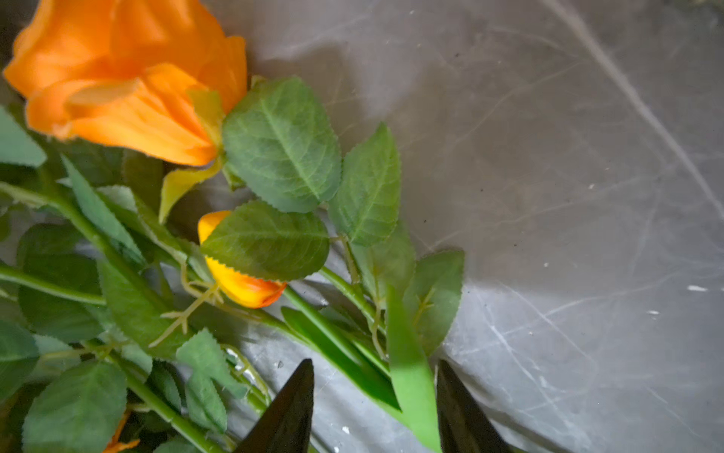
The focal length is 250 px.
Measure the sideways offset of the orange fabric rose at (106, 65) from the jaws. I need it in centimetres.
Answer: left by 7.8
How far above or below the gripper's pointing line does the orange fabric rose at (106, 65) sit in the in-hand camera (centimetres)?
Answer: up by 9.4
Ignoring left-right and up-down, how far ahead of the fingers along the approach axis is the orange fabric rose at (106, 65) (centimetres)? Number only.
Answer: 2.3
